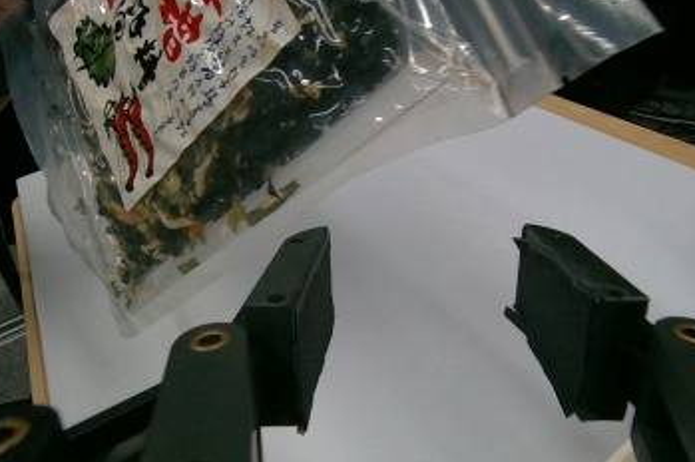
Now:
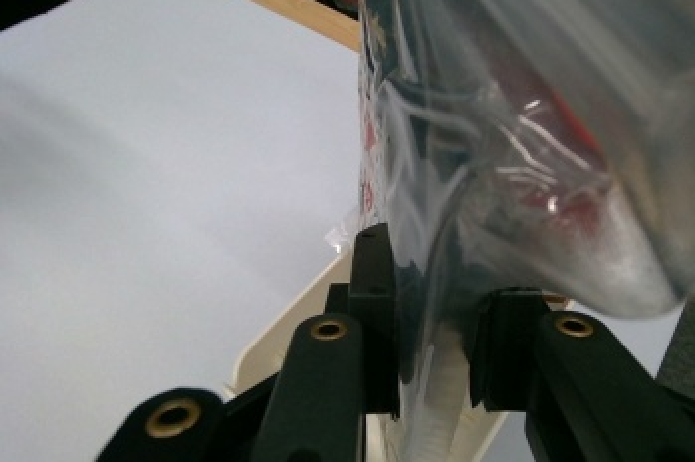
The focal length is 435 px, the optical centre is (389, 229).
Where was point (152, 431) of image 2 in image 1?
on the gripper
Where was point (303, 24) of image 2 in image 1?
[534, 107]
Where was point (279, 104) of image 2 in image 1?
[518, 179]
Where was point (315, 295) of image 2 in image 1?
hidden
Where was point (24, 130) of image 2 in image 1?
hidden
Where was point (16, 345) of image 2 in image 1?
hidden
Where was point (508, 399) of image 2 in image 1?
on the gripper
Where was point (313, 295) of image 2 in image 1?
hidden
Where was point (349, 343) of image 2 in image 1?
on the gripper
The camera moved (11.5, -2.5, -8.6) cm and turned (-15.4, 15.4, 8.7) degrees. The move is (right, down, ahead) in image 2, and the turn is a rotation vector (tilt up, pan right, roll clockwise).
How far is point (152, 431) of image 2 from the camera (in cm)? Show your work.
In image 1: it moves with the camera, so can't triangulate
Depth by eye ~ 5.4 cm
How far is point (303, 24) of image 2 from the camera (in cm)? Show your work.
In image 1: (534, 107)
Lens distortion: small
Corrected for the turn = (534, 107) rotated by (15.4, -15.4, -8.7) degrees = (391, -37)
Shift in x = 391 - 303 = 88 px
Pixels from centre = 391 - 389 = 2 px
Depth = (focal length * move right - pixels from centre * move ahead) / shift = (435 * 11.5 - 2 * (-8.6)) / 88 = (5002.5 - (-17.2)) / 88 = 5019.7 / 88 = 57.0 cm
